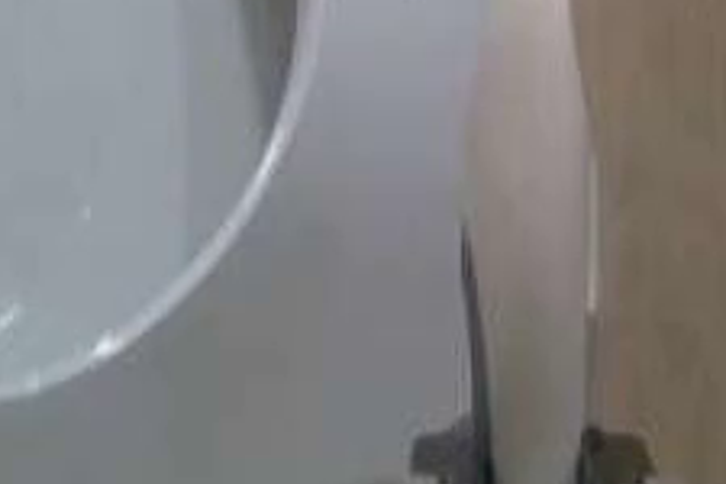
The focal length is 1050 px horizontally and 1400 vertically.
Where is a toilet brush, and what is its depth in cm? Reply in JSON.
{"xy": [534, 224], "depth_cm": 17.1}
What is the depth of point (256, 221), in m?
0.30
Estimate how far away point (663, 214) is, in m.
0.71
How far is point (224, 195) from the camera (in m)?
0.35
